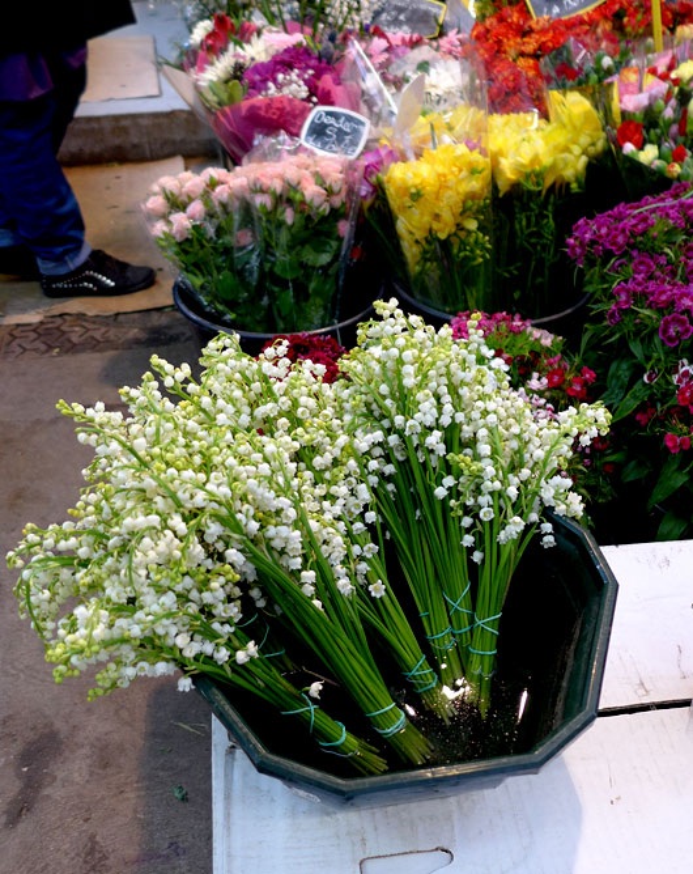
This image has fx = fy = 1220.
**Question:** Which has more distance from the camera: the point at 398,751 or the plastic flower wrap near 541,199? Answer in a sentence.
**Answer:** The more distant is the plastic flower wrap near 541,199.

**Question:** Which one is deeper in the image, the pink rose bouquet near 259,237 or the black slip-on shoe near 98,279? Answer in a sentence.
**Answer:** The black slip-on shoe is the more distant one.

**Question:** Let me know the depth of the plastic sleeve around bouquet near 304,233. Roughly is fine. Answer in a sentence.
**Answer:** It's about 1.5 m away.

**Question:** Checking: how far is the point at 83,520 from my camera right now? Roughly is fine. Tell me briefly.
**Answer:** Depth: 1.0 m.

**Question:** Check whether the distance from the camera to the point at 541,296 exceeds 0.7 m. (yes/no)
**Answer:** Yes

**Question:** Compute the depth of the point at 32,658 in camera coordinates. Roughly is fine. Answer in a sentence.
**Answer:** I'd estimate 1.5 m.

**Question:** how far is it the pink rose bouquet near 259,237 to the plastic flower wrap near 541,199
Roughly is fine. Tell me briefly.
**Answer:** Close to 0.3 m.

